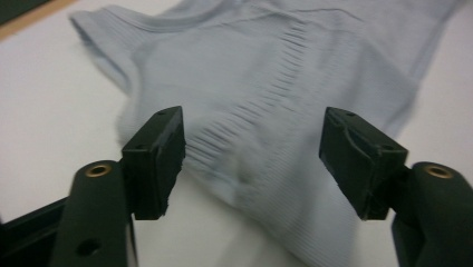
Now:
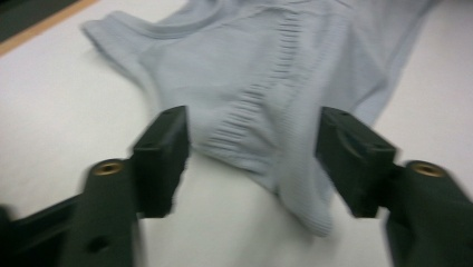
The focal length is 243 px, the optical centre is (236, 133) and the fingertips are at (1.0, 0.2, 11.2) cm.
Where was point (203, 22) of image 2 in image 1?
[202, 17]
